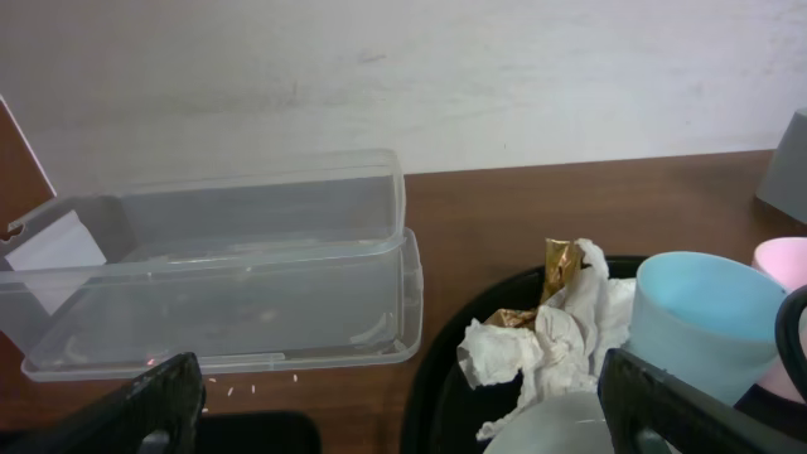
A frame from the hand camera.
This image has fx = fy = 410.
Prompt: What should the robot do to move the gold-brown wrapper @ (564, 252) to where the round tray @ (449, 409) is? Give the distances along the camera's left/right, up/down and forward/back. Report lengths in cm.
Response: left 9.4, down 9.7, back 5.2

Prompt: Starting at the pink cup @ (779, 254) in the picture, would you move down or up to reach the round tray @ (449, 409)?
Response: down

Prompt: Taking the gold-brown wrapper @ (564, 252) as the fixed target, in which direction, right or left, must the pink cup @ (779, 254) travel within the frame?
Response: left

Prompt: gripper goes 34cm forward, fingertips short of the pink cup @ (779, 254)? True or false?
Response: false

